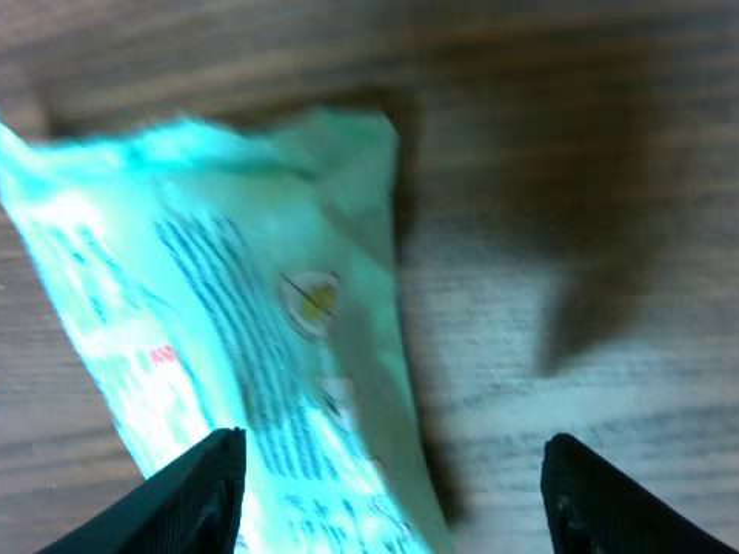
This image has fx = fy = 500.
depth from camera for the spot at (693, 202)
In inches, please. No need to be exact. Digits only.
3
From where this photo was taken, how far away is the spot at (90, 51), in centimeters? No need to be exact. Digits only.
10
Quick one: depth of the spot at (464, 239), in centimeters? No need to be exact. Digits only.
10
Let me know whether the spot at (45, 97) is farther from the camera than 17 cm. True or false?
False.
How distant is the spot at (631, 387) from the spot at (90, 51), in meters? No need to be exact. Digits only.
0.13
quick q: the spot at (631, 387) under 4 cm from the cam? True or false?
False.
